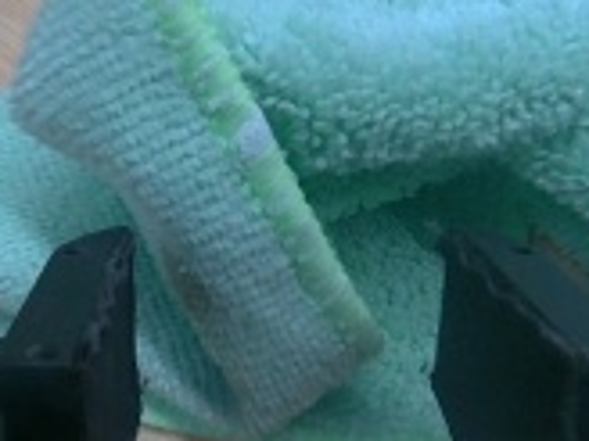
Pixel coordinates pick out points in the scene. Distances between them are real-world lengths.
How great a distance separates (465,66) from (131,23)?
48mm

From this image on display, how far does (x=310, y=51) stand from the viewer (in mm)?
108

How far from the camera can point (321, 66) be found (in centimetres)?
10.7

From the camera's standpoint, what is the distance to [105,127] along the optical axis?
3.90 inches

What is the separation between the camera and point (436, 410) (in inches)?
4.99

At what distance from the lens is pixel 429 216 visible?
14.4 cm

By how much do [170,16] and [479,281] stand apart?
4.8 centimetres

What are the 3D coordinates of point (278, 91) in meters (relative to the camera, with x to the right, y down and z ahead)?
(-0.002, -0.017, 0.106)

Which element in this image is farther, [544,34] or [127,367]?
[544,34]

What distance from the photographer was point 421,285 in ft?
0.446

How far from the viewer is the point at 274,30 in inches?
4.23

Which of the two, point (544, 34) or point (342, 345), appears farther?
point (544, 34)

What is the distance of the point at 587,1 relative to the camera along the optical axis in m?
0.122

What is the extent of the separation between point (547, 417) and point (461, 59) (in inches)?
2.21

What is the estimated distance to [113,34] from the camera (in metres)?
0.096

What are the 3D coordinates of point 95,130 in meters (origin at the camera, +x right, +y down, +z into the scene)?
(-0.026, -0.012, 0.100)

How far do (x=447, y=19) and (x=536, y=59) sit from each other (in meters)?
0.014

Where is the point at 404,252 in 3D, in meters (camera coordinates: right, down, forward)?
(0.019, 0.006, 0.140)

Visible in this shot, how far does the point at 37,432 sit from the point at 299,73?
0.194 ft

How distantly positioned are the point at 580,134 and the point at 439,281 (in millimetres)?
33
